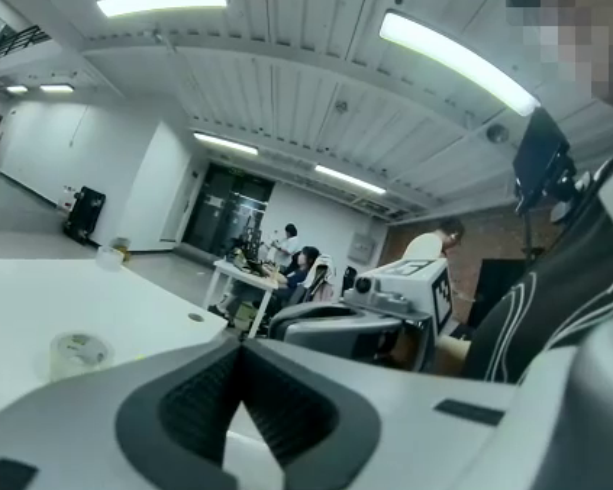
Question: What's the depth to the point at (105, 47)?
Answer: Roughly 42.3 inches from the viewpoint.

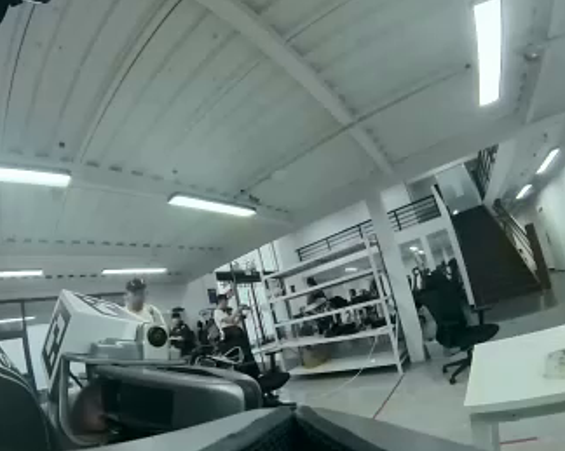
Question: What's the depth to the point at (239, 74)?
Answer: Roughly 65.0 inches from the viewpoint.

